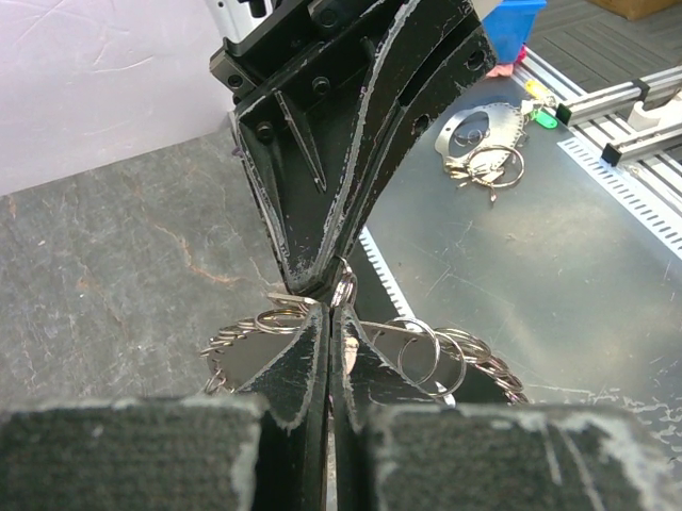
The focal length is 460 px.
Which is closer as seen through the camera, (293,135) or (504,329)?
(293,135)

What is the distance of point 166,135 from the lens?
0.844 metres

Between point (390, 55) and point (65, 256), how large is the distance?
26.18 inches

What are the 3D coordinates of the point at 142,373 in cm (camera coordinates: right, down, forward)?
(-23.5, 13.9, 53.9)

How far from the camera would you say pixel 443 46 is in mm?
169

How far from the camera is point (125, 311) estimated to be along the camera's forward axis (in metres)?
0.598

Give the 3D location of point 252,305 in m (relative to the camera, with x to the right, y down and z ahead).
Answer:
(-0.114, 0.063, 0.586)

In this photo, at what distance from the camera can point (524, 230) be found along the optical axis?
2.030 ft

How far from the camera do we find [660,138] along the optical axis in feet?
2.229

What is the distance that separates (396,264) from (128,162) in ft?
1.686

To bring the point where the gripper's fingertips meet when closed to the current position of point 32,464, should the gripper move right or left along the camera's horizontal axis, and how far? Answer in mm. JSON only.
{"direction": "left", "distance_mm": 18}

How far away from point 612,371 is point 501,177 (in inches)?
12.25

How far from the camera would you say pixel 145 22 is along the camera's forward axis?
0.700 m

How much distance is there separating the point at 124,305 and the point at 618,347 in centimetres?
60.0

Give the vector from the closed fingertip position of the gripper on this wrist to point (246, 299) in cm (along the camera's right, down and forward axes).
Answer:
(-11.8, 3.8, 44.3)

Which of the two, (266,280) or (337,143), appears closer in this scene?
(337,143)

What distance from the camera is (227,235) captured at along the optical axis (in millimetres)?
664

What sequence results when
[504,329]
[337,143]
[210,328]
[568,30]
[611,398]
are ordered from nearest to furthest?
[337,143], [611,398], [504,329], [210,328], [568,30]

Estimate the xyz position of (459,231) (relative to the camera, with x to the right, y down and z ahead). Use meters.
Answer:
(0.161, -0.033, 0.627)

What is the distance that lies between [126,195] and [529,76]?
2.401ft

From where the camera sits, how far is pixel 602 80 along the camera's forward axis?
85.09 inches

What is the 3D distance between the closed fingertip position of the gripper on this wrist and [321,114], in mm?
82

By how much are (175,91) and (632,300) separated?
2.478ft

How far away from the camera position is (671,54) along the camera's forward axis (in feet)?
7.327

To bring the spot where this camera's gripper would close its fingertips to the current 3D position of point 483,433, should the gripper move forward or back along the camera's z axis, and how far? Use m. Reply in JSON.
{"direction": "back", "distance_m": 0.117}

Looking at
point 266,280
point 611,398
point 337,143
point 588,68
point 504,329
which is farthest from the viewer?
point 588,68

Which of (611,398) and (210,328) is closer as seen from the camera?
(611,398)
